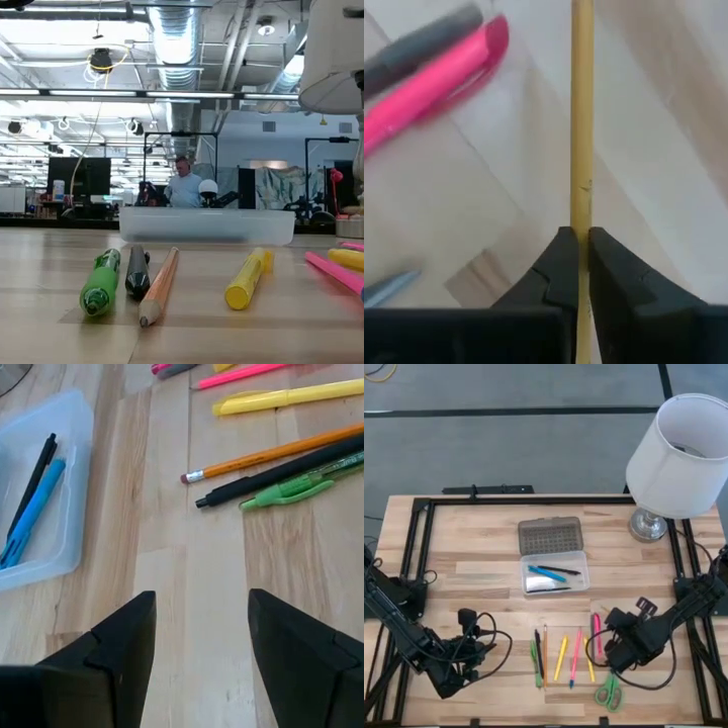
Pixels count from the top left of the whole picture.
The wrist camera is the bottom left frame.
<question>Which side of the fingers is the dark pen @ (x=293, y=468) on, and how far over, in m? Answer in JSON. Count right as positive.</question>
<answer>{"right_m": 0.071}</answer>
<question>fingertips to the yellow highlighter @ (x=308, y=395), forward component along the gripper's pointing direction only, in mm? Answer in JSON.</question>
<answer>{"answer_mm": 170}</answer>
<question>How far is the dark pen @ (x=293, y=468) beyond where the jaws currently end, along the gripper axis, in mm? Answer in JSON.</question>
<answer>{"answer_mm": 132}</answer>
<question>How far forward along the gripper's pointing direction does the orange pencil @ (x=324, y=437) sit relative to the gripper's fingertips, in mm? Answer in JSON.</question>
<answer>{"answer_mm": 139}</answer>
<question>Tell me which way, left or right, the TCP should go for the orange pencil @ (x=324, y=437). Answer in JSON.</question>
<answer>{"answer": "right"}</answer>
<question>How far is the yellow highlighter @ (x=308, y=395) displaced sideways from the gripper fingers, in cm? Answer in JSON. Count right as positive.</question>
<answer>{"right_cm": 8.9}</answer>
